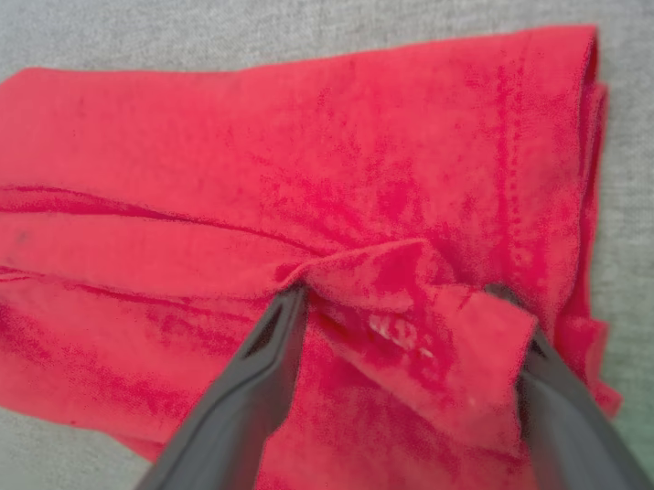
Between point (71, 319) and point (508, 154), what's closest to the camera? point (508, 154)
Which of point (91, 314) and point (402, 306) is at the front, depth-wise? point (402, 306)
Is point (225, 412) further back in the scene than point (287, 9)? Return a boolean. false
In this image, is point (629, 479) over 110 mm away from the camera? Return a boolean. false
How far off is point (287, 9) from point (402, 306)? No need to be exact. 94 mm
From point (629, 479), how far is point (71, 319)? No need to be exact. 162 mm
Point (91, 314) from point (508, 154), distance? No need to be exact. 135 mm
